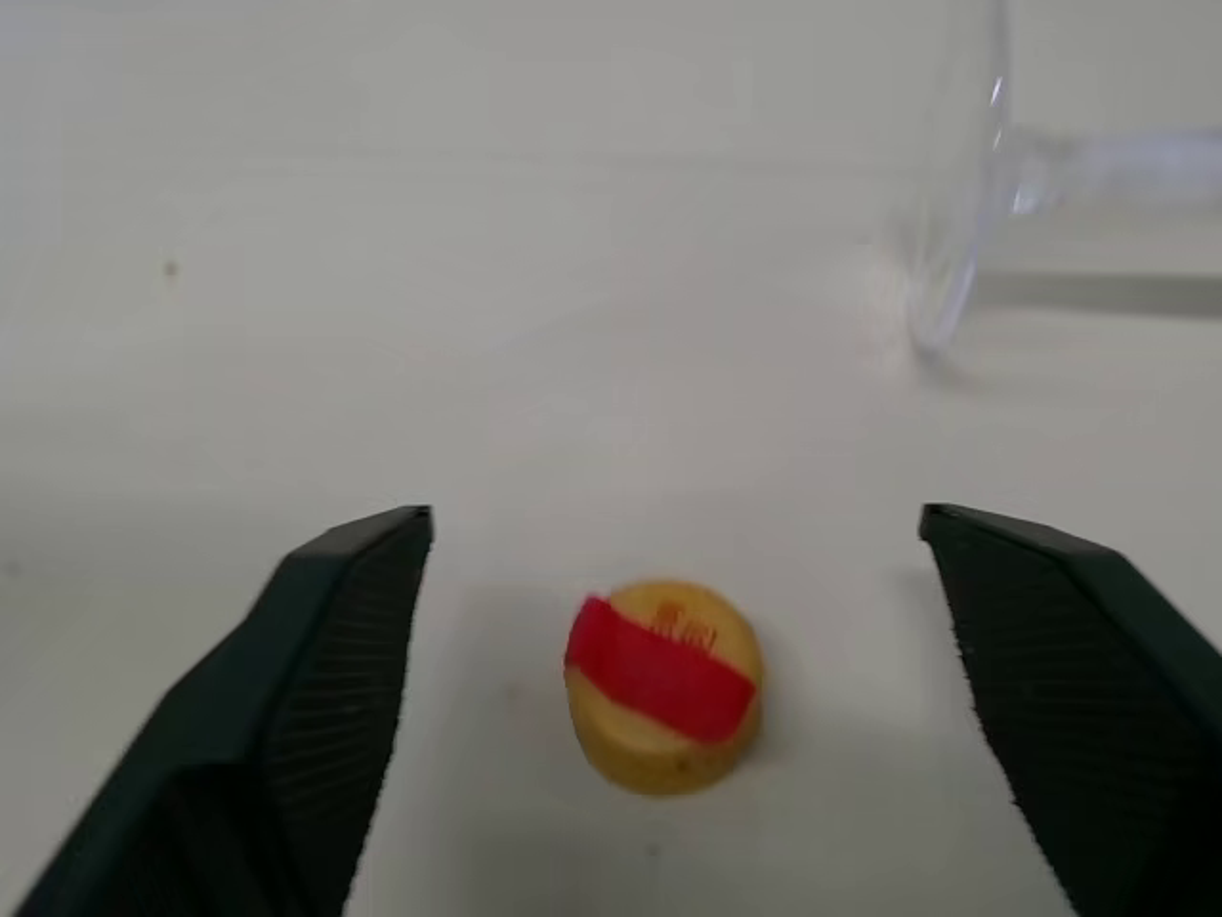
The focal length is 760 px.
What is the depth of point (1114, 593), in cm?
7.0
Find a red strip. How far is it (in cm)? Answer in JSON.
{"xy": [652, 673], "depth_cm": 10.7}
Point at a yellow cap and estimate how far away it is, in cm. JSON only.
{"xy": [634, 749], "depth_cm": 10.2}
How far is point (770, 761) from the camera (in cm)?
10.8
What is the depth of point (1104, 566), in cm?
7.3
